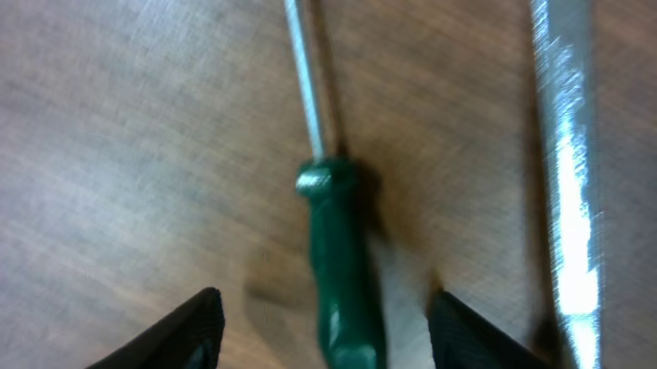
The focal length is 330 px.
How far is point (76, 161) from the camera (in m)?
0.102
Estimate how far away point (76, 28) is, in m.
0.090
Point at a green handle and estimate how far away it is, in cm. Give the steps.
Pixel: (352, 336)
Edges: (315, 269), (366, 262)
Apparent size = √((366 − 315)² + (269 − 262)²) = 51 px
Actual size ≈ 1.4 cm
Depth = focal length × actual size / apparent size = 330 × 1.4 / 51 = 9.1 cm
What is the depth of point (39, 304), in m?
0.120
